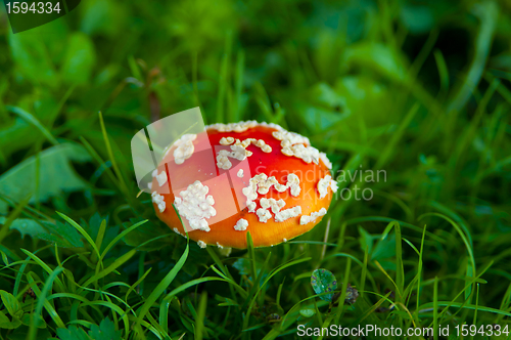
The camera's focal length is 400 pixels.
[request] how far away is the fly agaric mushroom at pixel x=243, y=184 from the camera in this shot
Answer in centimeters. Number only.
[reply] 16.9
